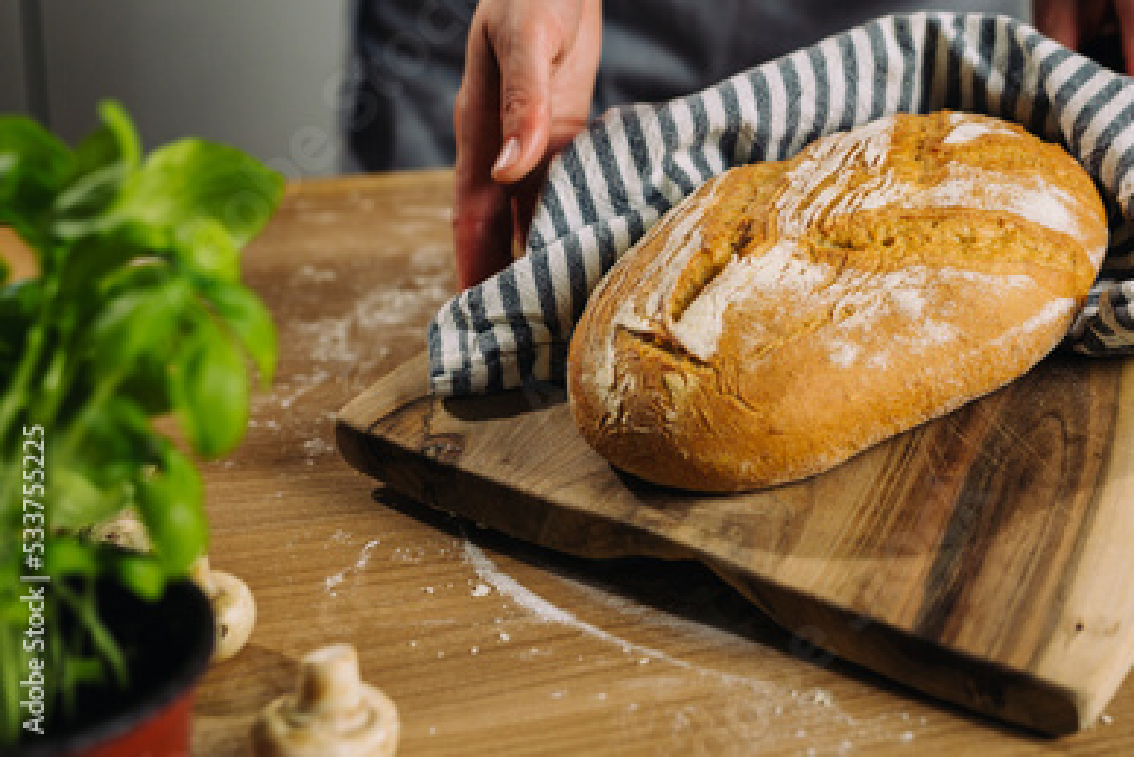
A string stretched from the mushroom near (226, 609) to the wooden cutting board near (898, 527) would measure 28 cm.
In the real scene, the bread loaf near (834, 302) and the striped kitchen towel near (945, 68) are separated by 23 cm, point to point.
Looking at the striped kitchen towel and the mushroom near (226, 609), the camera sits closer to the mushroom.
